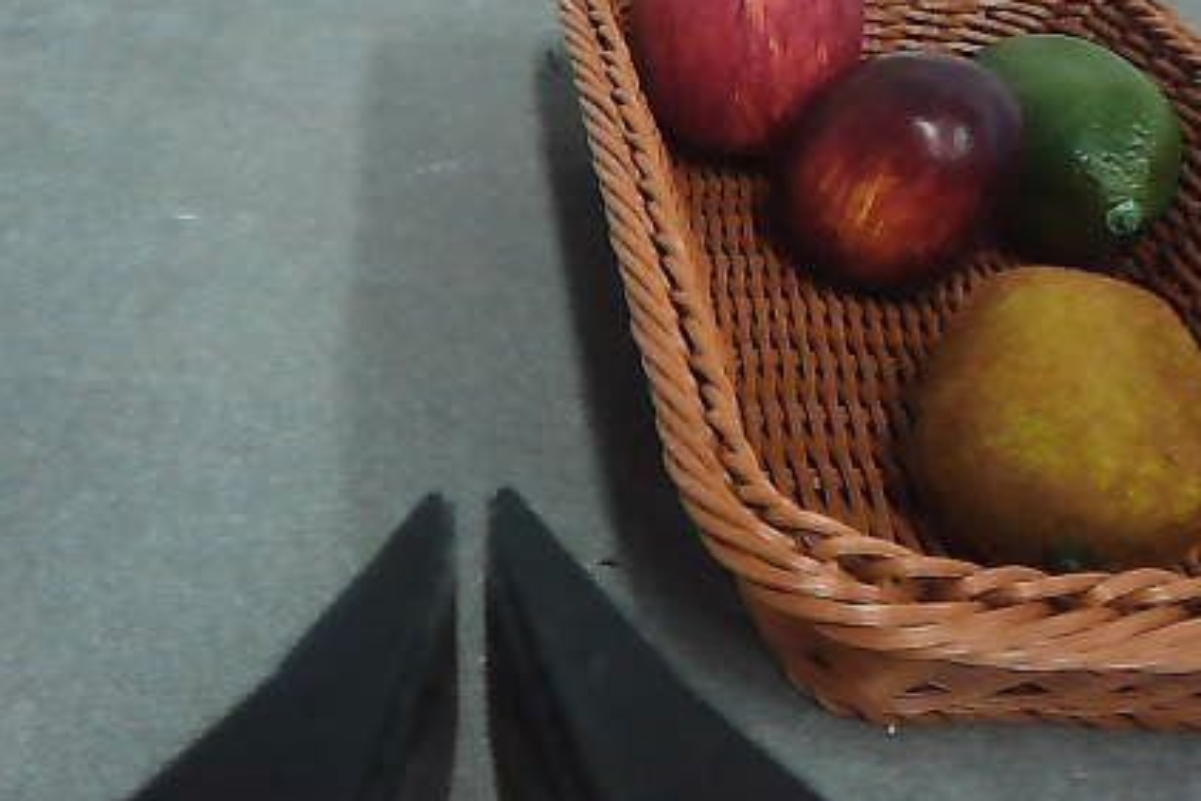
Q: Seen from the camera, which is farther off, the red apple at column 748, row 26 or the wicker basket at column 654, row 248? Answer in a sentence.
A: Seen from the camera, of the red apple at column 748, row 26 and the wicker basket at column 654, row 248 the further one is the red apple.
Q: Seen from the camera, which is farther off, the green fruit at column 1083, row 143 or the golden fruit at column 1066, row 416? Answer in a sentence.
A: Seen from the camera, of the green fruit at column 1083, row 143 and the golden fruit at column 1066, row 416 the further one is the green fruit.
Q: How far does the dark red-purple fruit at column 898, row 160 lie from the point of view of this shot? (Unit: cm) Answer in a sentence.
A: The z-distance from the camera to the dark red-purple fruit at column 898, row 160 is 32.4 cm.
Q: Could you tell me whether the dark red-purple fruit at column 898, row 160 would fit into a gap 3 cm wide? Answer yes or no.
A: no
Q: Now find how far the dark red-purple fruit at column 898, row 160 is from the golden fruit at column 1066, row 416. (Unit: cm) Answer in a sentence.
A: In the real scene, the golden fruit at column 1066, row 416 and the dark red-purple fruit at column 898, row 160 are separated by 9.1 cm, point to point.
